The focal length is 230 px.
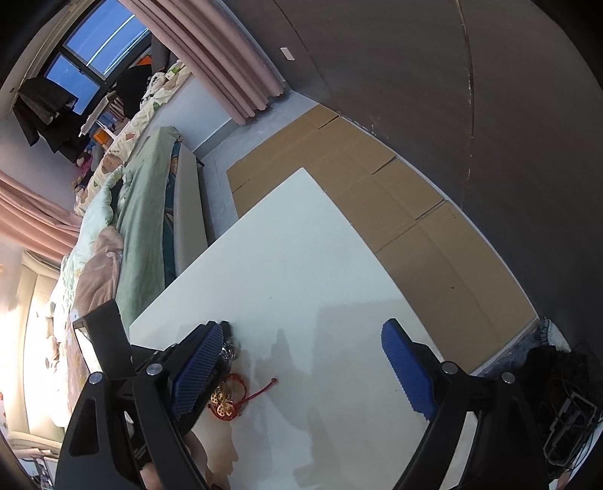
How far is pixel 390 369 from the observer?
5.94 inches

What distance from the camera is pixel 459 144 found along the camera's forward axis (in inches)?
15.93

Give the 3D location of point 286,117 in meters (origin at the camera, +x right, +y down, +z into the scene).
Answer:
(-0.093, -0.862, 1.229)

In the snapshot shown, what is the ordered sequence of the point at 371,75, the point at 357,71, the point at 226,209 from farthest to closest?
1. the point at 226,209
2. the point at 357,71
3. the point at 371,75

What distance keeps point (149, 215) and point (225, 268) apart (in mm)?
576

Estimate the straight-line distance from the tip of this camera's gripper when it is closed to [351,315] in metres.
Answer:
0.068

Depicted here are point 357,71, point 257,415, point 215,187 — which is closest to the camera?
point 257,415

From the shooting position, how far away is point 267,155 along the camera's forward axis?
114.0cm

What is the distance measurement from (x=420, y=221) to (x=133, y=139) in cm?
181.0

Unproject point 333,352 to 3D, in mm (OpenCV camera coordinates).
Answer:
(27, 78, 179)

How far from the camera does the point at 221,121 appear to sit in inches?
55.61

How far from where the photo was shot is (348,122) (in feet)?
3.118

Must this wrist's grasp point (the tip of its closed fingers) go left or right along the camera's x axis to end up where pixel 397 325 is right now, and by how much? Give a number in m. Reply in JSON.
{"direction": "right", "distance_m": 0.045}

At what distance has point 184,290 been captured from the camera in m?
0.308

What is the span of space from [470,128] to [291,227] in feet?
1.454

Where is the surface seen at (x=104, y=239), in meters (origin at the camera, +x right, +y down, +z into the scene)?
(-0.631, -0.062, 0.541)

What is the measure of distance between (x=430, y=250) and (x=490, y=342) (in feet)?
1.026

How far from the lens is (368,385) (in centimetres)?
15.4

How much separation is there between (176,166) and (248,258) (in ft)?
3.671

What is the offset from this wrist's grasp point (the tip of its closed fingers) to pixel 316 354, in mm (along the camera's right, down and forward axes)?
(12, 45, 57)

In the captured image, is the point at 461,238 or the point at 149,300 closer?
the point at 149,300

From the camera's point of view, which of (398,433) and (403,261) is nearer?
(398,433)

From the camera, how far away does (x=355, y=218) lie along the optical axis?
739 mm

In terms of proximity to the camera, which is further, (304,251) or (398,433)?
(304,251)

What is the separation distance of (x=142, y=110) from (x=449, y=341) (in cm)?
201.5

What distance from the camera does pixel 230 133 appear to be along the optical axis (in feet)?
4.919

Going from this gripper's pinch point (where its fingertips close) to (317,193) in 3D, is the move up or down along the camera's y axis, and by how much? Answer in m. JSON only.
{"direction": "up", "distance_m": 0.108}
